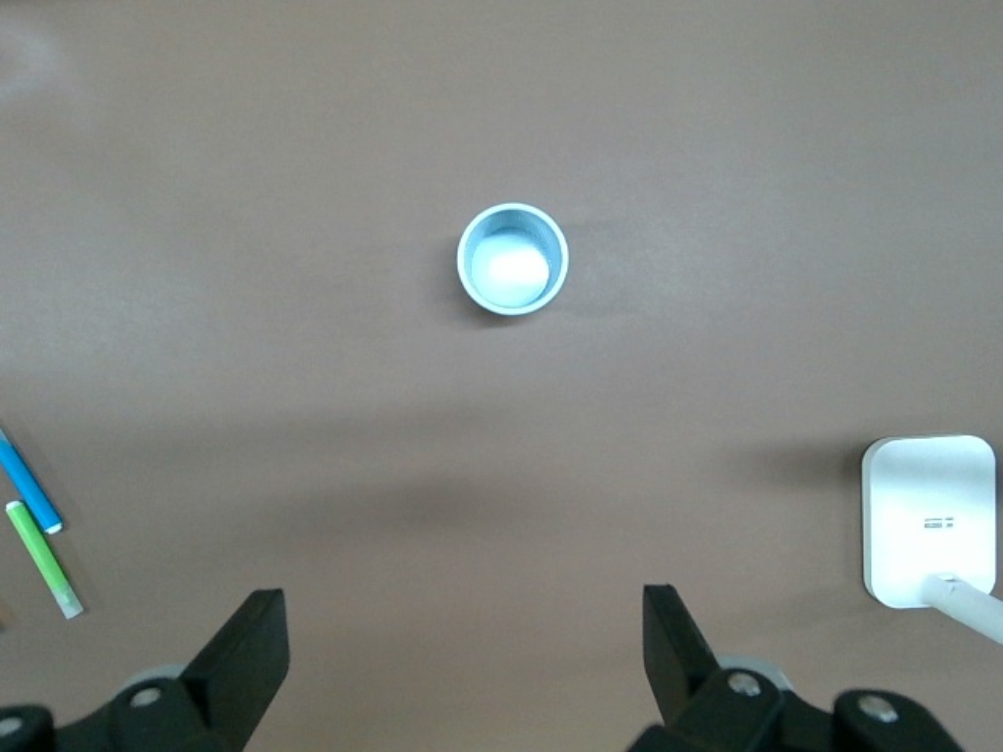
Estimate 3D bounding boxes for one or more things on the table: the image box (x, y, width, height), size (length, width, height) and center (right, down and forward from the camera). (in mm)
- light blue cup: [458, 204, 111, 112], [91, 89, 75], [9, -100, 543] mm

